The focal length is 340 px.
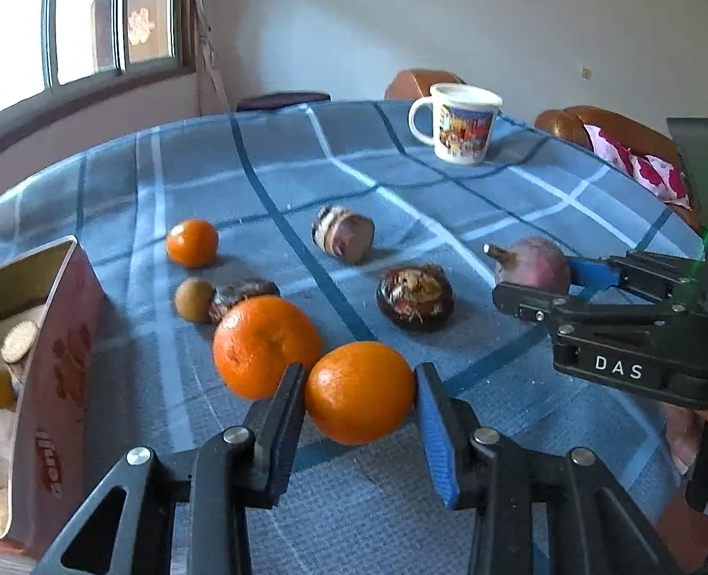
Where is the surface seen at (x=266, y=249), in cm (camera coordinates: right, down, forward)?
(-6.4, -2.7, 23.9)

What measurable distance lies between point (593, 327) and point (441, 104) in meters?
0.358

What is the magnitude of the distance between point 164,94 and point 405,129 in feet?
6.123

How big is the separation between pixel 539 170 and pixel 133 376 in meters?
0.468

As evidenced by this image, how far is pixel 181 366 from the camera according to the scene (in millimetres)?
155

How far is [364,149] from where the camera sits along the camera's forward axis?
412mm

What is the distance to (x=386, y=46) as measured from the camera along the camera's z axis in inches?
76.16

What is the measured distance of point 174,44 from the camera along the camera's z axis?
1.537 metres

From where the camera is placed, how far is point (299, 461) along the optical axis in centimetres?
12.3

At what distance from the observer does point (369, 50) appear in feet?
6.451

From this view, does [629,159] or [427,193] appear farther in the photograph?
[629,159]

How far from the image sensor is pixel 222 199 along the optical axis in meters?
0.302

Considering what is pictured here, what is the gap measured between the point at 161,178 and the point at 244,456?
354 millimetres

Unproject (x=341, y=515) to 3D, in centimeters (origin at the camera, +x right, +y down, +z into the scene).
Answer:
(-0.5, 8.7, 10.6)

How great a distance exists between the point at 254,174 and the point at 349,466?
12.40 inches

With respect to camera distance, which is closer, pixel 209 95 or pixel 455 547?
pixel 455 547

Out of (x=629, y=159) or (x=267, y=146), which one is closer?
(x=267, y=146)

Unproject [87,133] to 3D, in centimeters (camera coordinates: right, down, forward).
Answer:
(-117.4, -67.4, 100.3)

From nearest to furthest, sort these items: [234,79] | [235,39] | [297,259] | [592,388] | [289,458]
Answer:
1. [289,458]
2. [592,388]
3. [297,259]
4. [235,39]
5. [234,79]

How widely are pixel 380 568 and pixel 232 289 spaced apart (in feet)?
0.496

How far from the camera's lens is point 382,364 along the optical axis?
0.352 ft

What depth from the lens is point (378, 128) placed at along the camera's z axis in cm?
42.7

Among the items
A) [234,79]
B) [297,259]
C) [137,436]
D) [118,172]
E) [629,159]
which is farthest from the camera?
[234,79]
